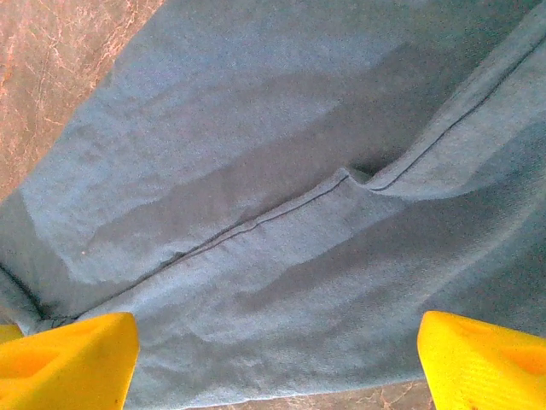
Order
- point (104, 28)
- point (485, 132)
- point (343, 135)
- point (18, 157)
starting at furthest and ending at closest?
point (18, 157) → point (104, 28) → point (343, 135) → point (485, 132)

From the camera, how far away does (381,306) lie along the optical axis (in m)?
0.150

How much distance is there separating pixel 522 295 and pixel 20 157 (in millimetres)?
363

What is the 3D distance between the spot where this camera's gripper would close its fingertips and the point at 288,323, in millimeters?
91

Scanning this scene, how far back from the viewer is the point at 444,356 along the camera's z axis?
81 mm

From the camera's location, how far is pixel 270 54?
0.492ft

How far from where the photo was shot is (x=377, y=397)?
16.3 centimetres

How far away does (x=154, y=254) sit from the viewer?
0.730 ft

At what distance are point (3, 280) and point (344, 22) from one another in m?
0.396

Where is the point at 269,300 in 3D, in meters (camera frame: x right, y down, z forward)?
(-0.004, 0.054, 0.183)

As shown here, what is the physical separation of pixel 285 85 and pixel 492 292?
0.120 metres

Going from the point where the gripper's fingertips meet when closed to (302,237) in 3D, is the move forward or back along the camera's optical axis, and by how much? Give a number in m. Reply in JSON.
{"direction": "forward", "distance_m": 0.070}

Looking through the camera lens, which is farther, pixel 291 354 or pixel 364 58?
pixel 291 354

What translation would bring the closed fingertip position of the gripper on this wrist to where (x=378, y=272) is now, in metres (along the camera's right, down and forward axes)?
(0.045, -0.004, 0.054)

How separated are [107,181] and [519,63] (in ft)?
0.765

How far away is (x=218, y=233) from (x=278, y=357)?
7.8 centimetres

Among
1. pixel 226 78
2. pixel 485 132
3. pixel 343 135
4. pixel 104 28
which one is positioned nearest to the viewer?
pixel 485 132

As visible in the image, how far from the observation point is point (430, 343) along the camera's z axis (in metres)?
0.088

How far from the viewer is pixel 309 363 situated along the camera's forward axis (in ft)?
0.587

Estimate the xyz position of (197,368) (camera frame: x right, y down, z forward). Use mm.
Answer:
(-54, 114, 227)

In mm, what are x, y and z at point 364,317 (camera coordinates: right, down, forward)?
(41, 54, 156)

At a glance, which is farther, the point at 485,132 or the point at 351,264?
the point at 351,264

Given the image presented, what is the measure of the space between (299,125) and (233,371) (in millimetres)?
158

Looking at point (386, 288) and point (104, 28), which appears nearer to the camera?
point (386, 288)

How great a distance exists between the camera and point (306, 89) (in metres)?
0.145

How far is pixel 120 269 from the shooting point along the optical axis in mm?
247

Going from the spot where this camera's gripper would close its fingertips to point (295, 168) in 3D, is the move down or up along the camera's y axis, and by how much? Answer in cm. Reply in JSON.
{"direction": "up", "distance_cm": 5.1}
